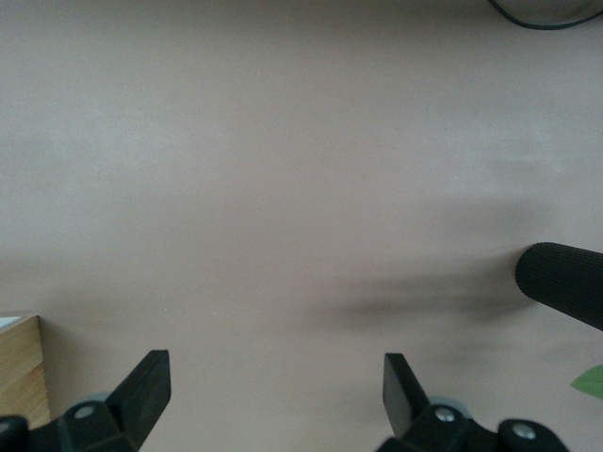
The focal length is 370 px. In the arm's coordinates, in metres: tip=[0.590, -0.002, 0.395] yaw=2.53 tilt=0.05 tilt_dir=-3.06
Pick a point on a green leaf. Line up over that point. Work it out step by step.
Green leaf: pixel (589, 381)
Where the gripper would land: (284, 245)
Gap right in the picture ≈ 0.340 m
Gap up in the picture ≈ -0.139 m
Picture right, in the arm's axes = (cos(yaw), sin(yaw)) = (cos(2.53), sin(2.53)) = (-0.819, 0.574)
Picture up, in the arm's axes = (-sin(yaw), cos(yaw)) = (-0.574, -0.819)
Move = gap right · picture right + gap up · picture up = 0.340 · (-0.819, 0.574) + (-0.139) · (-0.574, -0.819) = (-0.199, 0.309) m
Target = tip + move = (0.590, -0.002) + (-0.199, 0.309) = (0.391, 0.307) m
Length of the move = √((-0.199)² + 0.309²) = 0.368 m
Lined up before moving (within 0.02 m)? 0.368 ≥ 0.02, so no
